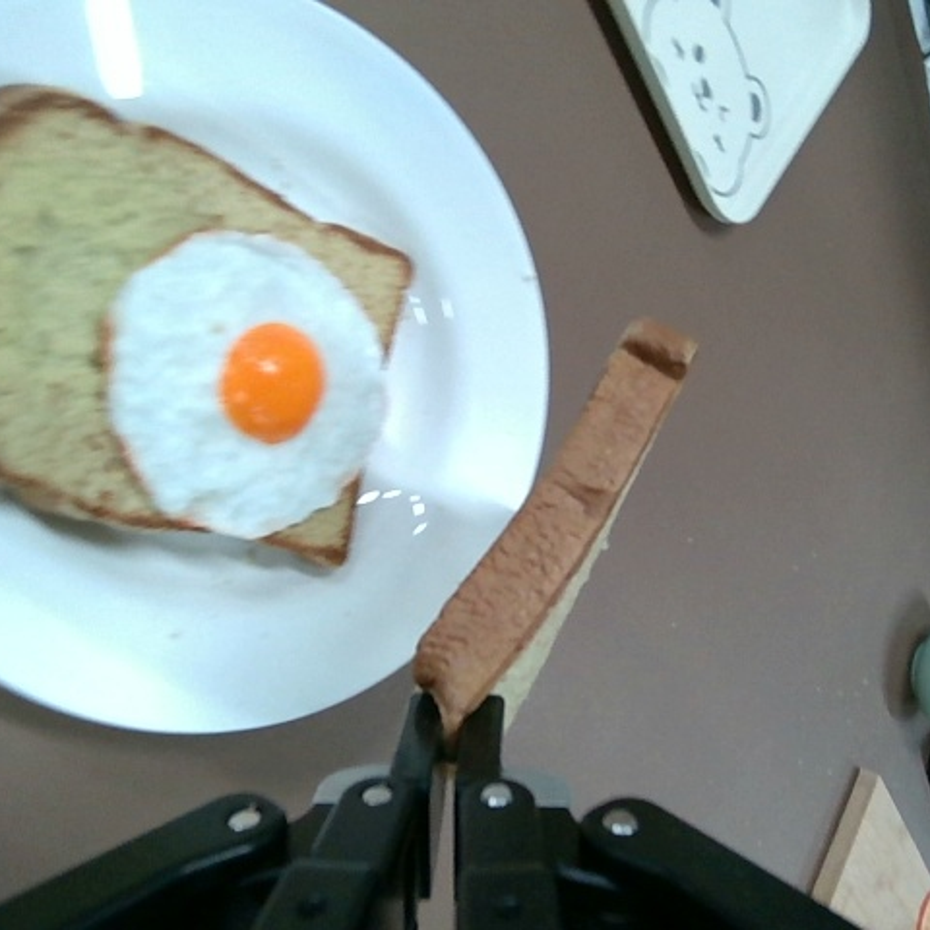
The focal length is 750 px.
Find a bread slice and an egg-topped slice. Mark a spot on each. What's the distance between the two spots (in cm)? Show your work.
Bread slice: at (489, 640), depth ~ 15.1 cm
Egg-topped slice: at (247, 398), depth ~ 21.7 cm
Gap across the image ~ 9.0 cm
Depth gap = 21.7 - 15.1 = 6.6 cm
Straight-line distance = sqrt(gap across the image**2 + depth gap**2) = sqrt(9.0**2 + 6.6**2) = 11.2 cm
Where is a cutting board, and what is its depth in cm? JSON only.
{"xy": [876, 882], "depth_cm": 63.0}
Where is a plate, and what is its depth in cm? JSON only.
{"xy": [175, 630], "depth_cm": 22.5}
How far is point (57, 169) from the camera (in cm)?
18.2
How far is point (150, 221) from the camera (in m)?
0.203
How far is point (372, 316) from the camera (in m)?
0.262
